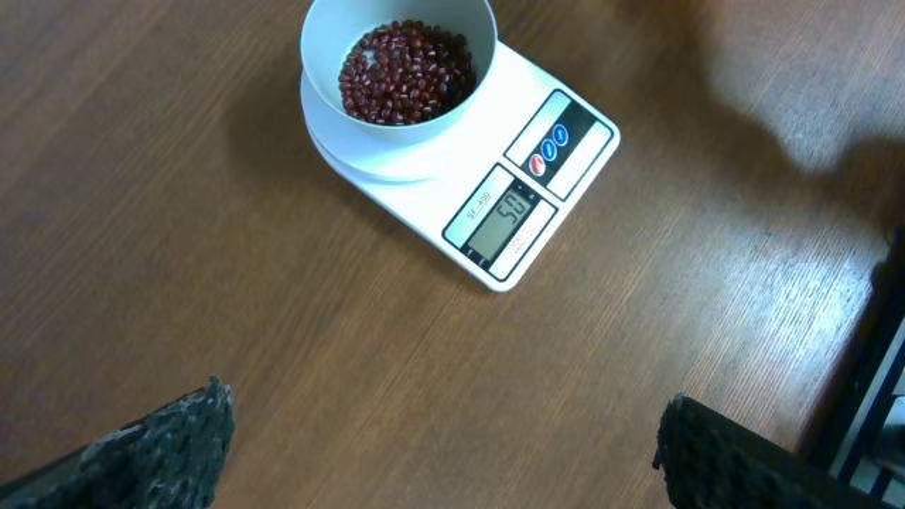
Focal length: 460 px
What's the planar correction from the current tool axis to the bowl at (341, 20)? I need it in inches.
Left 2.9 in / up 3.1 in

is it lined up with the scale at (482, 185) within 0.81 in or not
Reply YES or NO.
NO

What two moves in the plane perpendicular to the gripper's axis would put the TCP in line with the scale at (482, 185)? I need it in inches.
Right 0.8 in / down 1.0 in

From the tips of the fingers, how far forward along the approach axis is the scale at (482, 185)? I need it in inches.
~9.6 in

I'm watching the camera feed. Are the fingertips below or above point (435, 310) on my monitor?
Below

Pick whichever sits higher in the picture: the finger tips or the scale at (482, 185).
The scale at (482, 185)

